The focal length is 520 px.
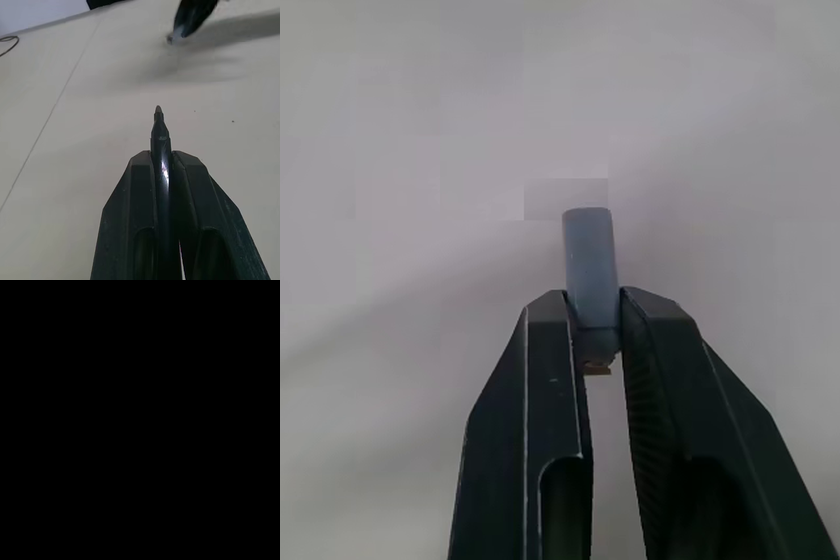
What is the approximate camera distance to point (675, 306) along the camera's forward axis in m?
0.08

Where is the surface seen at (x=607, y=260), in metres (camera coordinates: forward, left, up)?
(0.097, -0.009, 0.004)

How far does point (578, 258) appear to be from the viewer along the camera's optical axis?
97 millimetres

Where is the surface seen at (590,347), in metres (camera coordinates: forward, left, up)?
(0.092, -0.005, -0.012)

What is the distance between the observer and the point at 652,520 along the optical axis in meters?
0.07

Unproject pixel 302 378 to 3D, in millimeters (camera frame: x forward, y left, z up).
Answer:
(123, 64, -24)

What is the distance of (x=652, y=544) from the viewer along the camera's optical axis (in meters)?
0.07

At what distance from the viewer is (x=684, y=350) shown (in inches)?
2.83

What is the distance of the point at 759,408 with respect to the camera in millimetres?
67

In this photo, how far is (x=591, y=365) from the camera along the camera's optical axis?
0.10 meters

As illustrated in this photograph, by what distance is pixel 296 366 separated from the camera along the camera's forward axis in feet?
0.41

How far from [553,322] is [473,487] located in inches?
1.14

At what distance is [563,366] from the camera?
0.230ft
